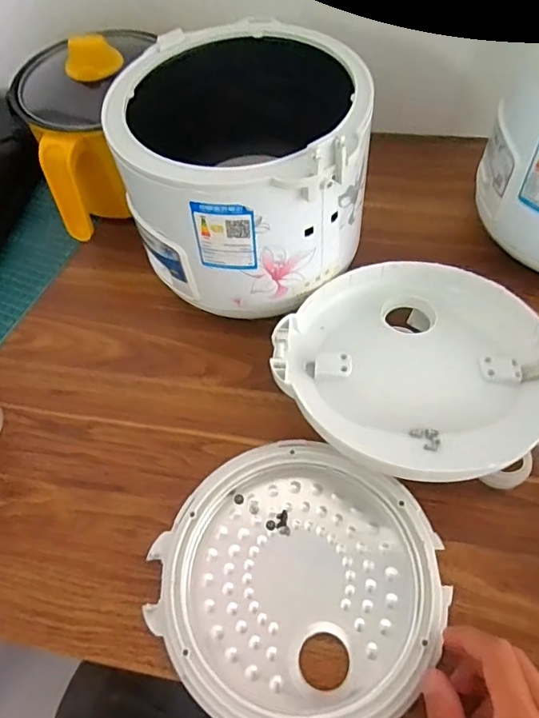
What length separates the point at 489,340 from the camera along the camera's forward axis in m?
0.426

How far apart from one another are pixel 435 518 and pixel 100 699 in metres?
0.362

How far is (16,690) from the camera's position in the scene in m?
1.003

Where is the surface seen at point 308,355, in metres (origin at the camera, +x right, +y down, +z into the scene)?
(0.033, -0.003, 0.433)

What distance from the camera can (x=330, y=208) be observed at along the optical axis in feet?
1.269

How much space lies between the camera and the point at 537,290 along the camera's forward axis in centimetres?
48.6

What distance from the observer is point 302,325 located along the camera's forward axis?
0.436 m

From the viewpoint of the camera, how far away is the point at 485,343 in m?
0.426

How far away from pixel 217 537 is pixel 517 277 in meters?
0.370

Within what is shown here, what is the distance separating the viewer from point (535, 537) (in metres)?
0.372

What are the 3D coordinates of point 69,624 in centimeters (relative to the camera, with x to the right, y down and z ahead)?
(-14.3, 19.0, 36.5)

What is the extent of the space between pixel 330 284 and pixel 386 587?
0.251 meters

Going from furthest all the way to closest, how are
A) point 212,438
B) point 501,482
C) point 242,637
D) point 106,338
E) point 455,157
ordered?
point 455,157
point 106,338
point 212,438
point 501,482
point 242,637

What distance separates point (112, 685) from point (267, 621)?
0.763 ft

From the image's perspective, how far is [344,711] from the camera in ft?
1.030

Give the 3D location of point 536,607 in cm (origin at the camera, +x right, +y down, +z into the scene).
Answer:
(18.2, 16.9, 34.8)

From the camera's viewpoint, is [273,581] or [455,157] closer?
[273,581]

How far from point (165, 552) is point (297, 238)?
257mm

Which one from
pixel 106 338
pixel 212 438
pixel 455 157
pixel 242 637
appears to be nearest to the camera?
pixel 242 637

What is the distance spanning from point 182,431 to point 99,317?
0.525ft

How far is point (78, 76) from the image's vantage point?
1.614ft

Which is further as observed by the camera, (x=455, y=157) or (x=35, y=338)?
(x=455, y=157)
